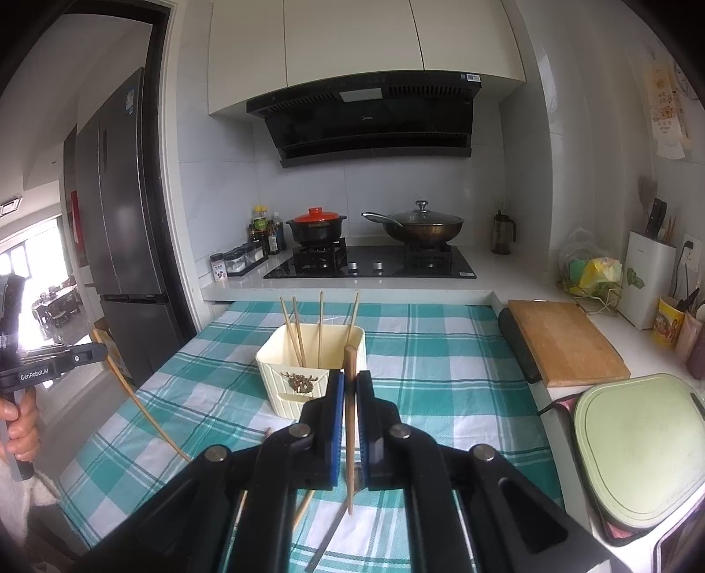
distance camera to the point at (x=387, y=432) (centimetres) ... 7.6
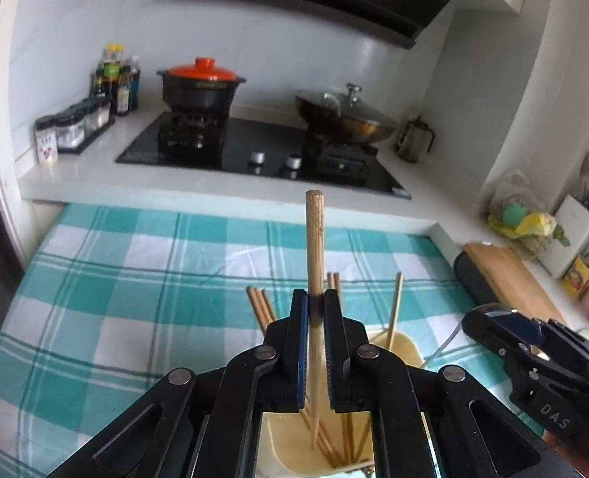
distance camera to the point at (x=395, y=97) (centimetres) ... 98.2
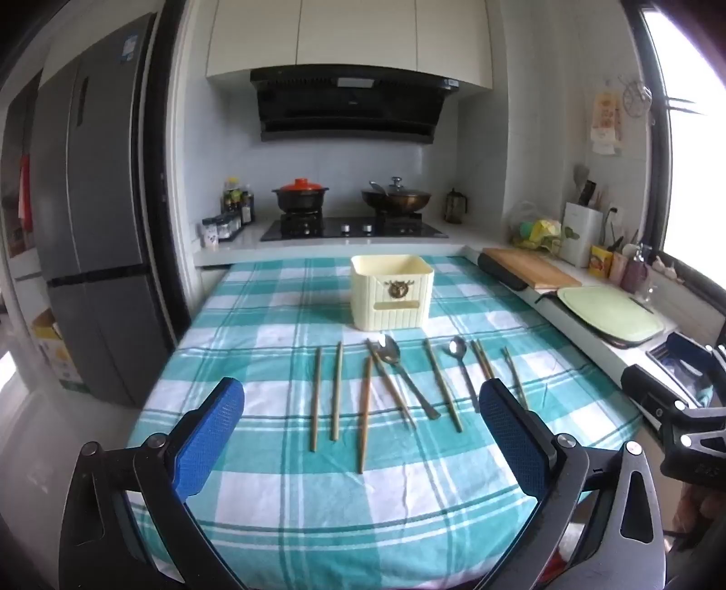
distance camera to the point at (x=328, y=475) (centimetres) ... 29.0
